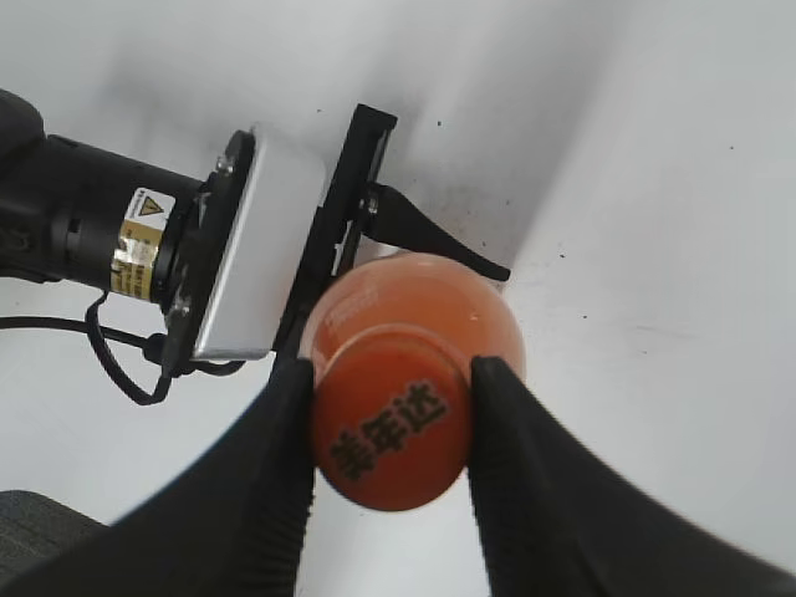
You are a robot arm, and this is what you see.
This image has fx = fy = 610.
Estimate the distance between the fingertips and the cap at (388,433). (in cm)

1.5

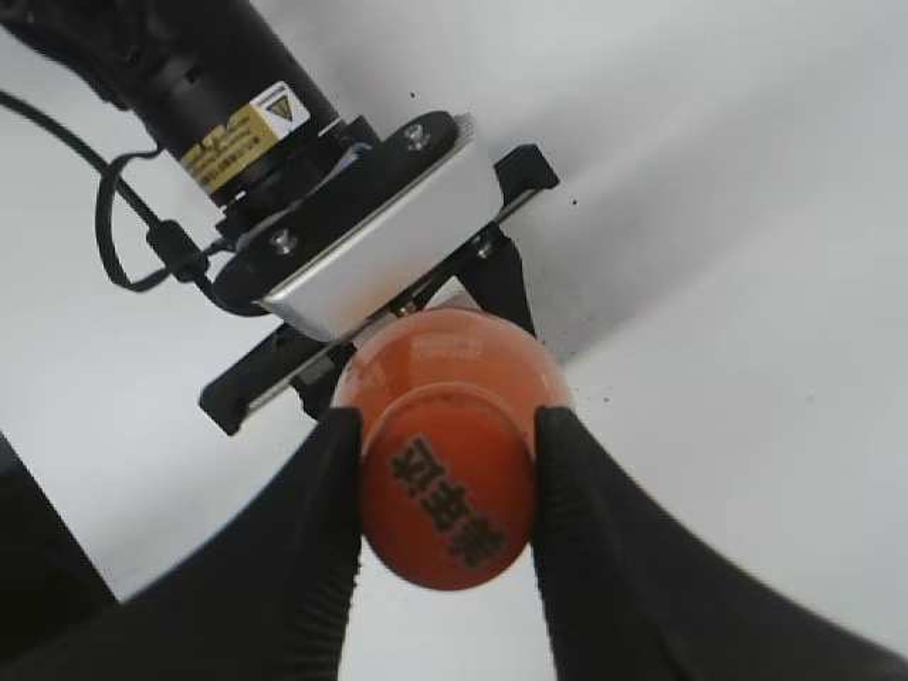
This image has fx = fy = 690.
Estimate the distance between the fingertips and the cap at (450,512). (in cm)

1.7

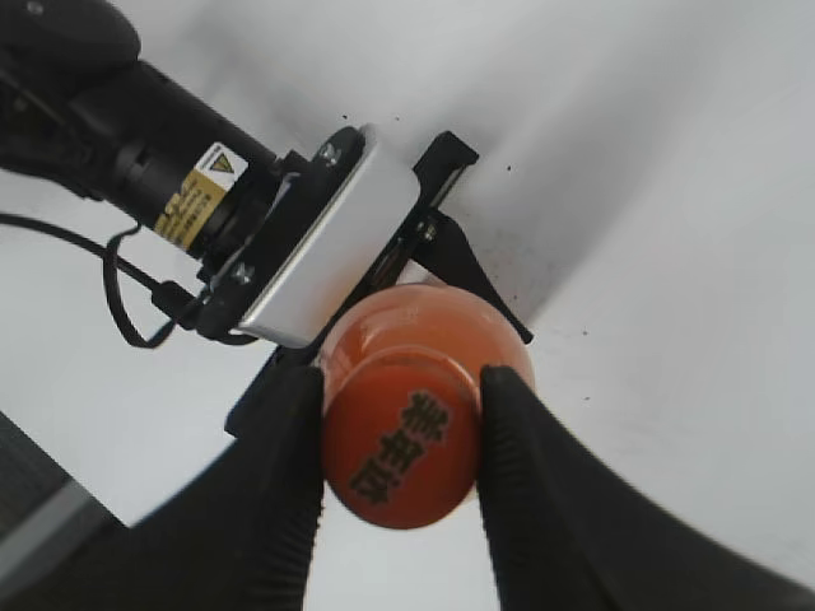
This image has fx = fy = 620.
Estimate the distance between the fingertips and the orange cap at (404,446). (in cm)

1.7

